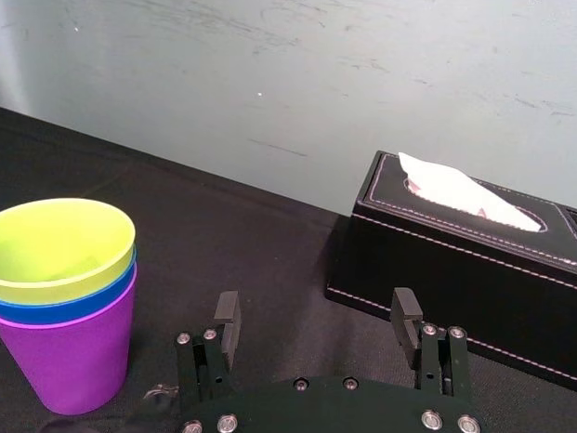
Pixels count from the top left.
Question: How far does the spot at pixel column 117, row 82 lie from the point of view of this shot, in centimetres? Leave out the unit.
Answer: 75.9

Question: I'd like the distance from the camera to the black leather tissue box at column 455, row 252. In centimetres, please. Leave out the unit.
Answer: 24.9

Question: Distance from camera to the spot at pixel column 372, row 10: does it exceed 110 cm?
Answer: no

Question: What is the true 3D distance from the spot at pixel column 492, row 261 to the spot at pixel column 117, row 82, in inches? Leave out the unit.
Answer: 30.5

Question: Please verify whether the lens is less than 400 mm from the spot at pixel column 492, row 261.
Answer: yes

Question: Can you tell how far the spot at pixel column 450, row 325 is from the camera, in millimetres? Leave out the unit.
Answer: 277

